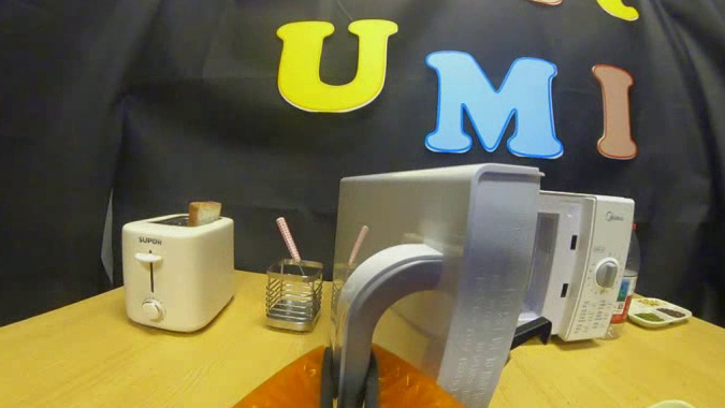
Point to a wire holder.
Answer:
(293, 293)

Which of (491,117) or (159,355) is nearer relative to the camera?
(159,355)

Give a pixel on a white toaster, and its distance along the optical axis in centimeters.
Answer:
[176, 273], 39.4 centimeters

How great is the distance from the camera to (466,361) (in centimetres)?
11.5

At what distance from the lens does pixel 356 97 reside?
2.604ft

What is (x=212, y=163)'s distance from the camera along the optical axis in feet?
2.66

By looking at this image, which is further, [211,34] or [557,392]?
[211,34]

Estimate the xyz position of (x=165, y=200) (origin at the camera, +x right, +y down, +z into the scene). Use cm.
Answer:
(-50.7, -1.3, 81.0)

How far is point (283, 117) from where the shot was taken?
802 mm

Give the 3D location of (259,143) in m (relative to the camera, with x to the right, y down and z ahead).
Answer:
(-0.246, -0.168, 0.807)

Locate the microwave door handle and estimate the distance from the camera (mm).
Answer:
(356, 323), 115 mm

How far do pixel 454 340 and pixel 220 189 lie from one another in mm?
800

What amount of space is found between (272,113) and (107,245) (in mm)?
630

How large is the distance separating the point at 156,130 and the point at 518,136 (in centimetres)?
91.1

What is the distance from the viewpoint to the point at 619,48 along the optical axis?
726 mm

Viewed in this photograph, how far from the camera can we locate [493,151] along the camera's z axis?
763mm

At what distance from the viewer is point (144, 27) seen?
0.78 meters

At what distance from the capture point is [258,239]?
813 millimetres

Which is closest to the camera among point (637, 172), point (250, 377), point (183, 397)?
point (183, 397)

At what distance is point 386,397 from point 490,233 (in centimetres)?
7.1
